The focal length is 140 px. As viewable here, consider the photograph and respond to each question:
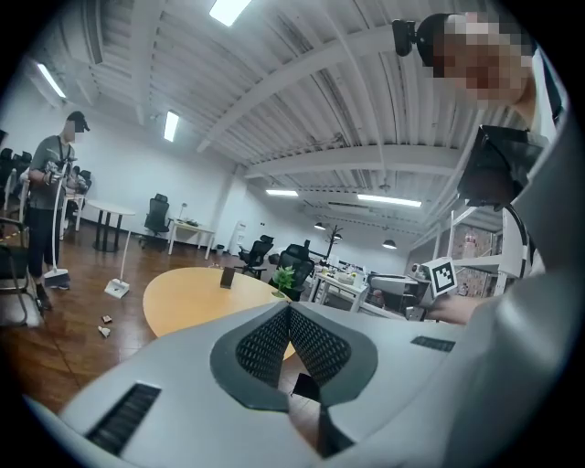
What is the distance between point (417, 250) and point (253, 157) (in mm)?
6303

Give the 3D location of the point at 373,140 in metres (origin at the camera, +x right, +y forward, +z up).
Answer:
(1.340, 1.764, 1.425)

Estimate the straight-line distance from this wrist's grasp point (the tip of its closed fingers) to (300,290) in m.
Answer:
1.511

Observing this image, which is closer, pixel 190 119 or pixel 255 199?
pixel 190 119

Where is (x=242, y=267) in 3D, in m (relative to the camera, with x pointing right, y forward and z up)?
(-1.182, 3.360, -0.960)

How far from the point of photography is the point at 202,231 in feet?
10.090

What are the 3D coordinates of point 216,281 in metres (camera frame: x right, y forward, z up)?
(-0.564, 0.962, -0.406)

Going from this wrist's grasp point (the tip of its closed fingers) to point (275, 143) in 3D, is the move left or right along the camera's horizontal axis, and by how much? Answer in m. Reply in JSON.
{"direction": "left", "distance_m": 0.299}

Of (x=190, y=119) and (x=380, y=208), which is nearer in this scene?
(x=190, y=119)

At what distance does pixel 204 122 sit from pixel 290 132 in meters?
1.956

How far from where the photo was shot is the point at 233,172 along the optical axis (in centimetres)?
420.4

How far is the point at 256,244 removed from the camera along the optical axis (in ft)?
9.602

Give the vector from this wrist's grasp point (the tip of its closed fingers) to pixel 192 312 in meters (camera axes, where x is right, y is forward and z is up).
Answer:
(-0.496, 0.442, -0.364)

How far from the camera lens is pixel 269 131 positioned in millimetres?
2318

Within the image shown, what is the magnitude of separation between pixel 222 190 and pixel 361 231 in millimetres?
5163

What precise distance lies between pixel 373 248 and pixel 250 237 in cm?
472.5

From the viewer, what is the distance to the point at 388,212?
158.19 inches

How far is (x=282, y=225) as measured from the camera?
20.864ft

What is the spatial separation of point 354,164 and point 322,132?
754 millimetres

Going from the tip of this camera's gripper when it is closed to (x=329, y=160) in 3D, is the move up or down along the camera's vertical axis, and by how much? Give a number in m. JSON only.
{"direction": "up", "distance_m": 1.322}

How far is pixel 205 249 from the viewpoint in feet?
13.028

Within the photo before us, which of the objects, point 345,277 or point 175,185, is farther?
point 175,185

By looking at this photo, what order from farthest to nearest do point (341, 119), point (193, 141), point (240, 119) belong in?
point (193, 141) → point (240, 119) → point (341, 119)

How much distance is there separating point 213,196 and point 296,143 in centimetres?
292.9

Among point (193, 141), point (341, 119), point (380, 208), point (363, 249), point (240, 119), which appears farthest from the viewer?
point (363, 249)

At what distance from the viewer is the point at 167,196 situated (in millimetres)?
2919

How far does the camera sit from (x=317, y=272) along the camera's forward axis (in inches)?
96.36
